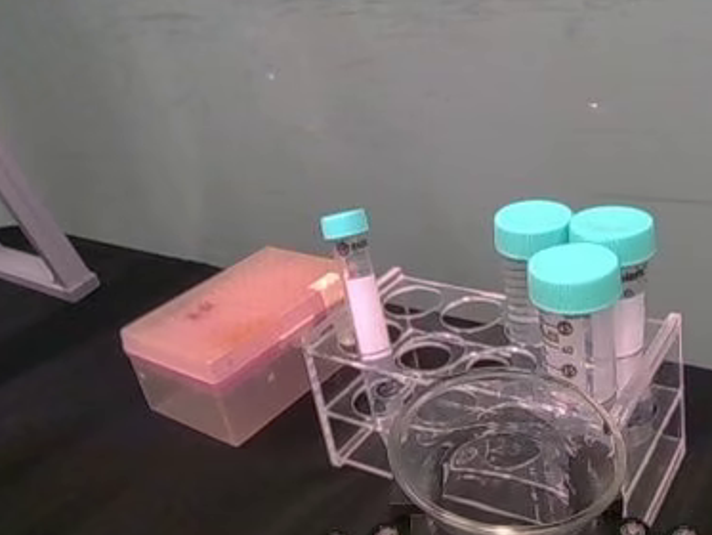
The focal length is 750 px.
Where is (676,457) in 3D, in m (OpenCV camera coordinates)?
(0.147, 0.087, 0.336)

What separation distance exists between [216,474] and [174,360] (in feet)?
0.210

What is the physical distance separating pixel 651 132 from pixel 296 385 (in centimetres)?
40.0

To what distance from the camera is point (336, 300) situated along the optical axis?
0.455 meters

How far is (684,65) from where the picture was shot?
0.592 metres

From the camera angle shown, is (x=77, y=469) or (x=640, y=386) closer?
(x=640, y=386)

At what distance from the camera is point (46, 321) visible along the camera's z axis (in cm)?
60.2

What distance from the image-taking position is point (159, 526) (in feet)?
1.252

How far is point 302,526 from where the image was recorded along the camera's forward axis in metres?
0.361

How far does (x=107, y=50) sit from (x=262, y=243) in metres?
0.345

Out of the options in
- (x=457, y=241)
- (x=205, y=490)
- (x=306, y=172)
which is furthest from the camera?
(x=306, y=172)

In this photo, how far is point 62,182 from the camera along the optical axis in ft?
4.342

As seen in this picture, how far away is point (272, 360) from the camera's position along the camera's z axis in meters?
0.423

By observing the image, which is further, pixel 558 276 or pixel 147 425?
pixel 147 425

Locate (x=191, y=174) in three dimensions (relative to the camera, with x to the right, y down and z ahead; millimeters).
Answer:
(-228, -132, 1086)

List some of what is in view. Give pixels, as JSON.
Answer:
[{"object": "clear tube rack", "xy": [407, 362]}]

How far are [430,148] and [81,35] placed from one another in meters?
0.586

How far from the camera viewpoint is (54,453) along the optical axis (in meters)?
0.452
